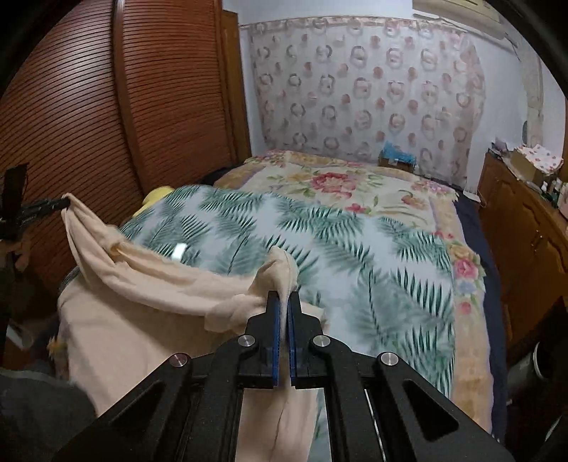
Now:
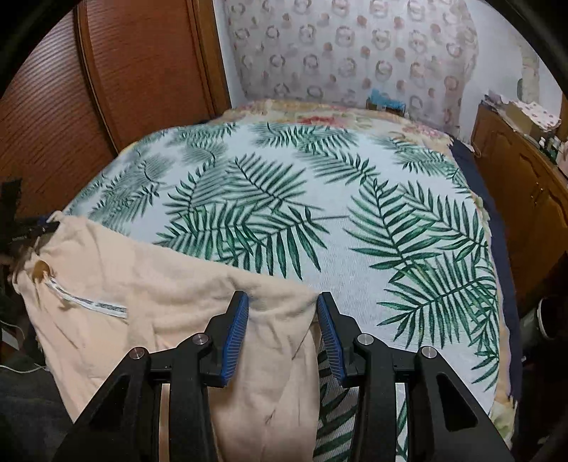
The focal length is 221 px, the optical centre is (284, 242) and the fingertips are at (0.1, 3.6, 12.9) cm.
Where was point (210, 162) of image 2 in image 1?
[242, 239]
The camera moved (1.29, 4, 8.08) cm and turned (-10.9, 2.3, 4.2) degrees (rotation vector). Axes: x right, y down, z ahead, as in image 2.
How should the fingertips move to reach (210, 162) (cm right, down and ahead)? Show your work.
In image 1: (242, 239)
Lens distortion: too large to triangulate
Depth by eye ~ 27.8 cm
Right of the camera ~ -10.2 cm
Down from the camera ~ -11.0 cm
From the fingertips = (right, down, depth) - fingertips = (-10.2, -11.0, 27.8) - (0.1, 3.6, 12.9) = (-10.3, -14.6, 14.9) cm
Between the fingers? no
